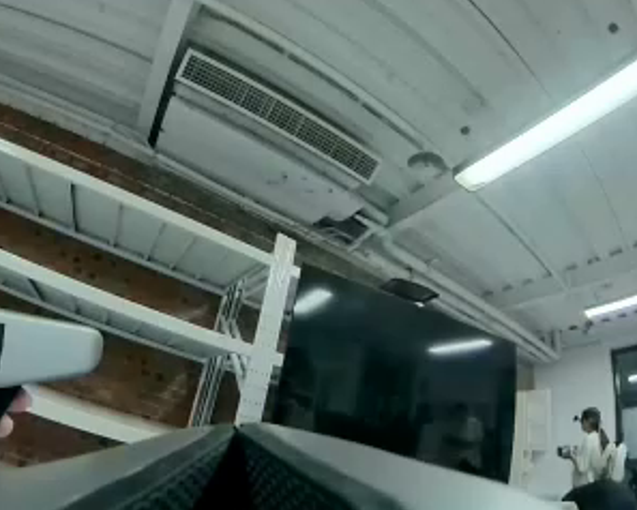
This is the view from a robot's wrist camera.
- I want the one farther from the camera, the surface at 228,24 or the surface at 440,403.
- The surface at 228,24.
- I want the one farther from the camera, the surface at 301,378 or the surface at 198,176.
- The surface at 198,176.
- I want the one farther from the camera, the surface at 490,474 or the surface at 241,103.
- The surface at 241,103.
